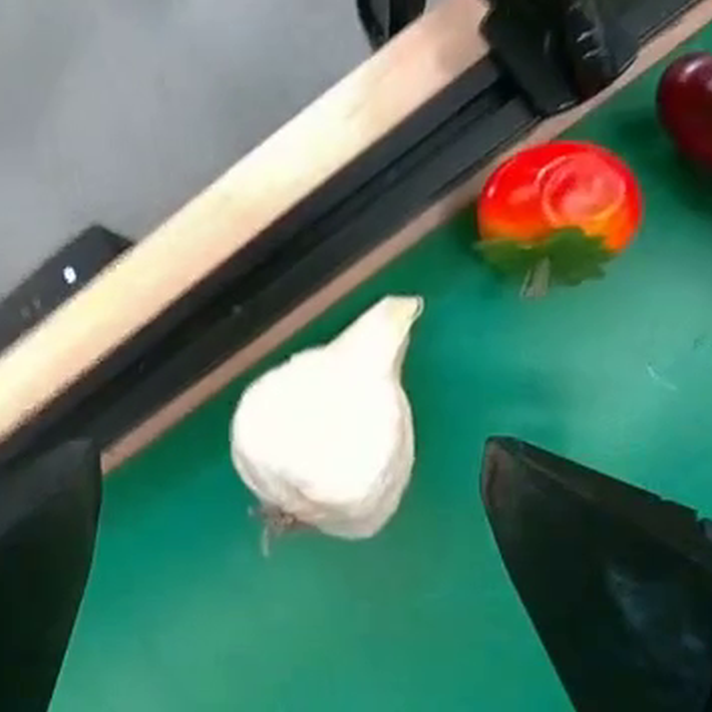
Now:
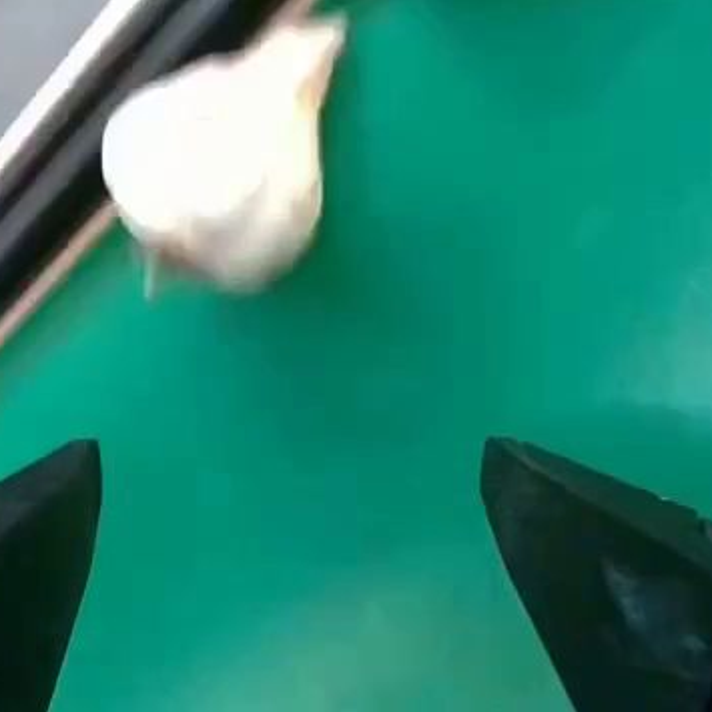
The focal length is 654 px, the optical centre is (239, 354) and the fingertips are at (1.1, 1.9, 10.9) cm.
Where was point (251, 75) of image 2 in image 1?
[348, 357]
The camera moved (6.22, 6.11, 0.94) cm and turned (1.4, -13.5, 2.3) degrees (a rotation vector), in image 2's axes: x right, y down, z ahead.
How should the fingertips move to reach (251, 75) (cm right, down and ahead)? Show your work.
Same point in image 1: (348, 357)
Lens distortion: small
Without the rotation = (348, 357) rotated by (-1.4, 13.5, -2.3) degrees = (517, 366)
Shift in y = 366 - 75 = 291 px
Pixels from centre = 366 - 354 = 12 px
Depth = (focal length * move down - pixels from centre * move ahead) / shift = (654 * 6.11 - 12 * 0.94) / 291 = (3995.94 - 11.28) / 291 = 3984.66 / 291 = 13.7 cm
Right of the camera = (x - centre x) * depth / focal length = (251 - 239) * 13.7 / 654 = 0.3 cm
Down from the camera = (y - centre y) * depth / focal length = (75 - 354) * 13.7 / 654 = -5.8 cm
Offset = (right, down, depth) - fingertips = (0.3, -5.8, 13.7) - (1.1, 1.9, 10.9) = (-0.8, -7.7, 2.8) cm
Between the fingers? no
